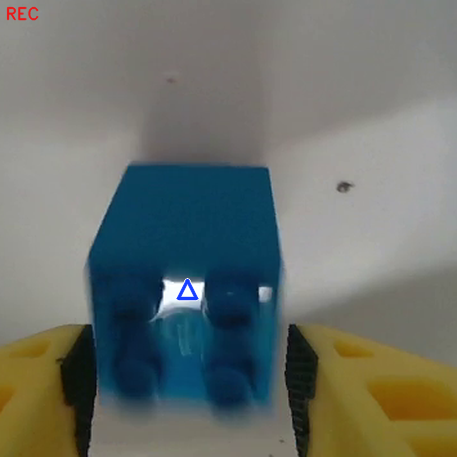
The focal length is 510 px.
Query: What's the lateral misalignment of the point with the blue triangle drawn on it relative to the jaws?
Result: 0.1 centimeters left.
